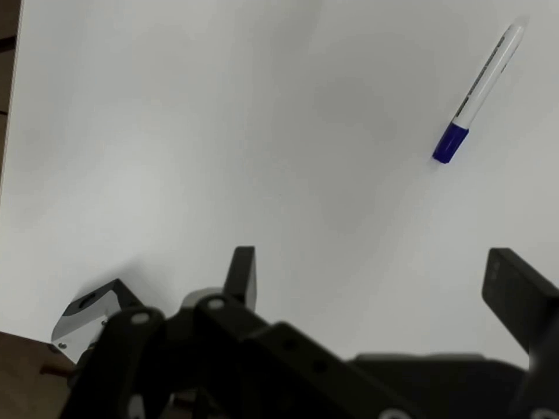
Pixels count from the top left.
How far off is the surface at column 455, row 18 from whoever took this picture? 37.0cm
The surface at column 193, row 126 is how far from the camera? 41.3cm
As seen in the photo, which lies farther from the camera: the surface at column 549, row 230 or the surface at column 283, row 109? the surface at column 549, row 230
